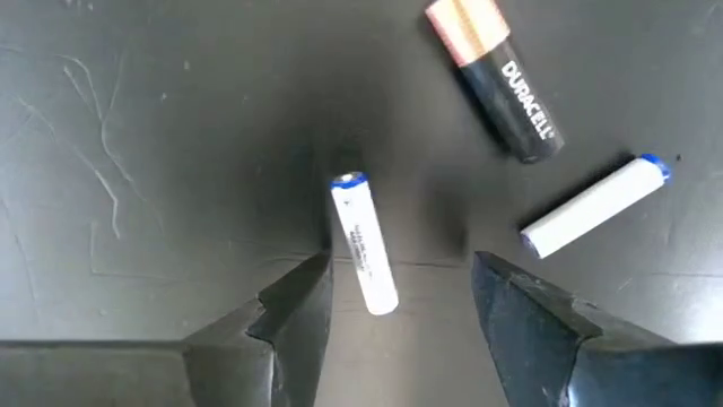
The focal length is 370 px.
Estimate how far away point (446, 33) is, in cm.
9.1
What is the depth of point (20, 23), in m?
0.087
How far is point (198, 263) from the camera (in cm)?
11.2
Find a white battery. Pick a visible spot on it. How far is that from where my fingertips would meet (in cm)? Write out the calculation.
Where the fingertips would meet: pixel (400, 267), depth ≈ 10.9 cm
White battery: pixel (364, 242), depth ≈ 10.5 cm
Ahead = object depth − fingertip depth = 10.5 − 10.9 = -0.4 cm
Right of the fingertips ≈ -1.1 cm
Down from the fingertips ≈ -0.8 cm
Distance = √(ahead² + right² + down²) = √((-0.4)² + (-1.1)² + (-0.8)²) = 1.4 cm
